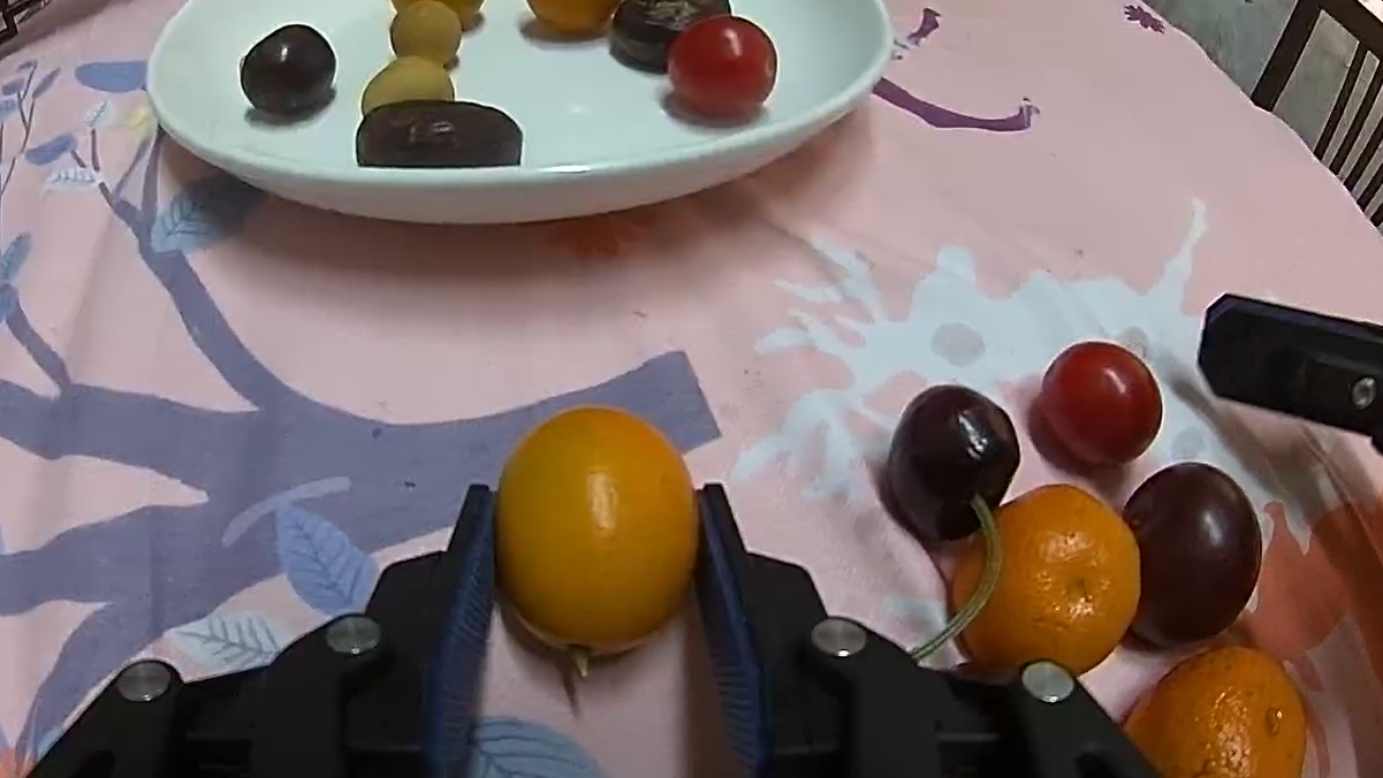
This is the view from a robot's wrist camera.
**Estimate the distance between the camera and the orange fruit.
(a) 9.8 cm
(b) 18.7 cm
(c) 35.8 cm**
a

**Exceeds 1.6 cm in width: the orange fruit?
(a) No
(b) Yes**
b

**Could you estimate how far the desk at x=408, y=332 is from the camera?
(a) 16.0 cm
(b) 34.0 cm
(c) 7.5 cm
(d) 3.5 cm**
a

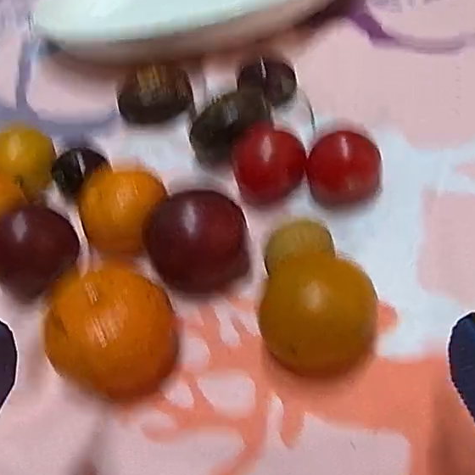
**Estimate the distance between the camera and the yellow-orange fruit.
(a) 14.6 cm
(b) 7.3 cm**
a

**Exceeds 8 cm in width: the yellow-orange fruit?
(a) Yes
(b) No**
b

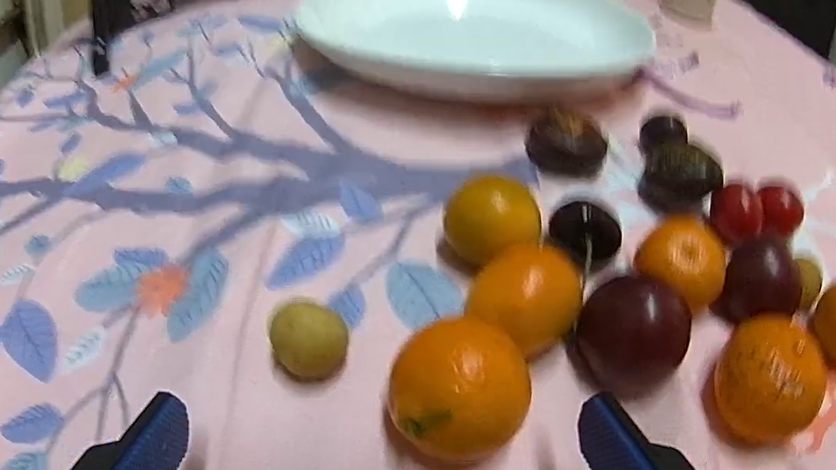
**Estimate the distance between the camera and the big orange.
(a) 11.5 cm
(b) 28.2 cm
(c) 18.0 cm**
a

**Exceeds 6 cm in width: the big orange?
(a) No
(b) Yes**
a

